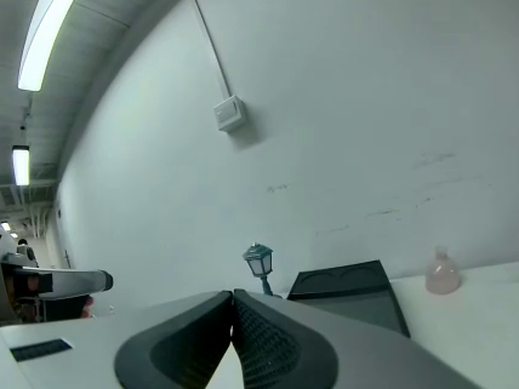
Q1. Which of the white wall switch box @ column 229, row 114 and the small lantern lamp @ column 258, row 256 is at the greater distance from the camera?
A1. white wall switch box

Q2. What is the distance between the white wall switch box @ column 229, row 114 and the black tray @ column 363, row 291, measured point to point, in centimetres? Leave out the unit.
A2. 56.9

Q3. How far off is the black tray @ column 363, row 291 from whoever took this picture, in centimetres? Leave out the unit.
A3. 29.3

